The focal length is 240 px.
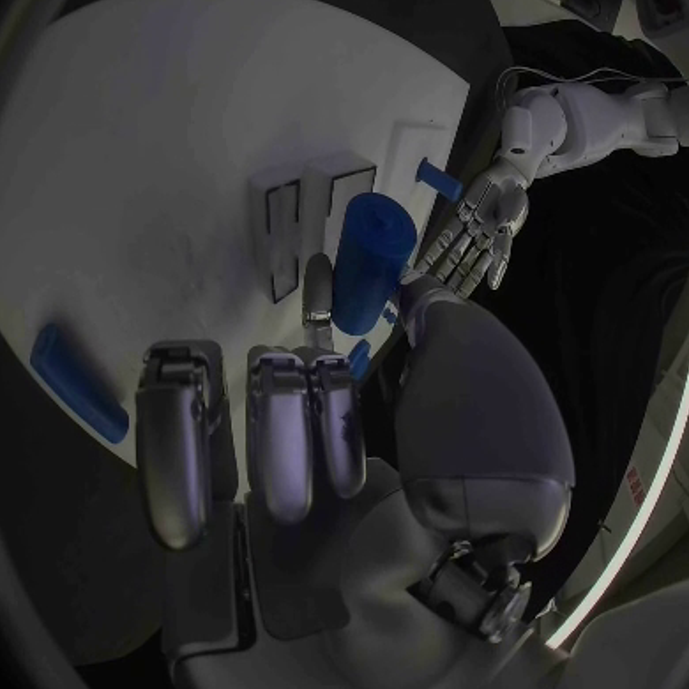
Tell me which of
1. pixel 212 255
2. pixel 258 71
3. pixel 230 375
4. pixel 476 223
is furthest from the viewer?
pixel 476 223

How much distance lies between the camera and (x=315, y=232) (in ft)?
0.424

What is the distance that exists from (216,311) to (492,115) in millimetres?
544

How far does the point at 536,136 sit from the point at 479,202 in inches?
4.70

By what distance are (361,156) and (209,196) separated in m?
0.099

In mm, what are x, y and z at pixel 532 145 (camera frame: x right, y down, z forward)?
(247, -209, 207)

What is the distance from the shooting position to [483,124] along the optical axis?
315 millimetres

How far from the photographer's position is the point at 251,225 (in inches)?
4.08

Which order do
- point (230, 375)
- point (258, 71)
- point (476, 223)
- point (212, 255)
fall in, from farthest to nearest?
point (476, 223)
point (230, 375)
point (212, 255)
point (258, 71)

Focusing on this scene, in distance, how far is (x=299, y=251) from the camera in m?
0.130

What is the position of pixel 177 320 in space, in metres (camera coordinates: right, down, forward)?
(-0.078, -0.008, 0.096)

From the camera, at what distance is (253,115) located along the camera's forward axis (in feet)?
0.240

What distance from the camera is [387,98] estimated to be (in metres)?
0.121

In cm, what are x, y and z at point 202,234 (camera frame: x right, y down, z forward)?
(-6.0, -3.6, 8.6)

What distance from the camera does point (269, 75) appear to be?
0.219ft

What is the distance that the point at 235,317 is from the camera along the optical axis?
5.05 inches

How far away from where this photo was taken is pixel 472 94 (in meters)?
0.216

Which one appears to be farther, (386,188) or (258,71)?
(386,188)

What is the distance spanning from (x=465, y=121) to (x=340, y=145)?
262 millimetres

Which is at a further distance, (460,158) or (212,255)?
(460,158)

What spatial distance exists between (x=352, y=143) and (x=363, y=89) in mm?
28

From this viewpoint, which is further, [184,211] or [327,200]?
[327,200]

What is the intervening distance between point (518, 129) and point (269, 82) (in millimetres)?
321
